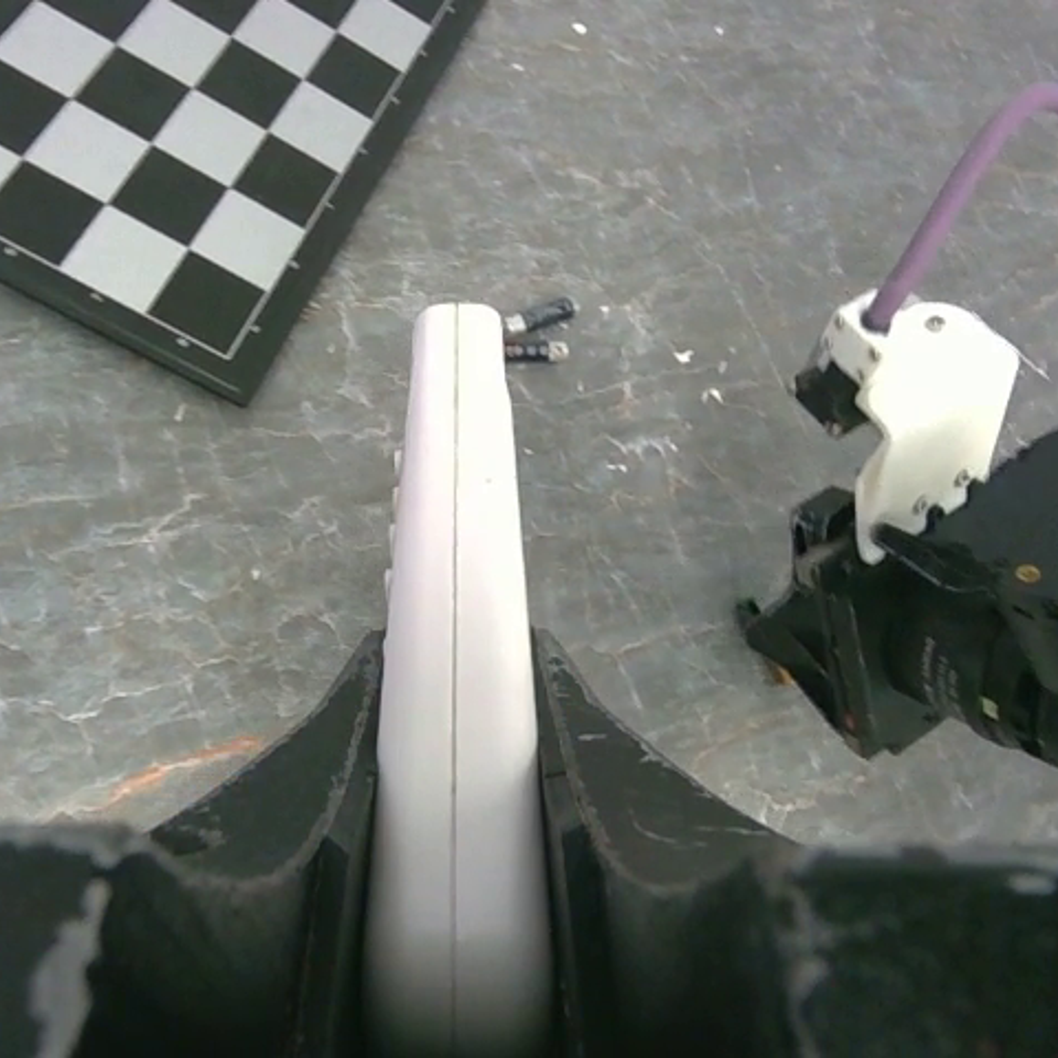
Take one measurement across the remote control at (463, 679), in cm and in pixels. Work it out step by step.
Real size ≈ 1.6 cm
Opposite edges: (382, 679), (534, 679)
Apparent size = 534 − 382 = 152 px
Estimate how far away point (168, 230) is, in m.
0.38
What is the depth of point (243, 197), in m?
0.40
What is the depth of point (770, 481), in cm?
46.9
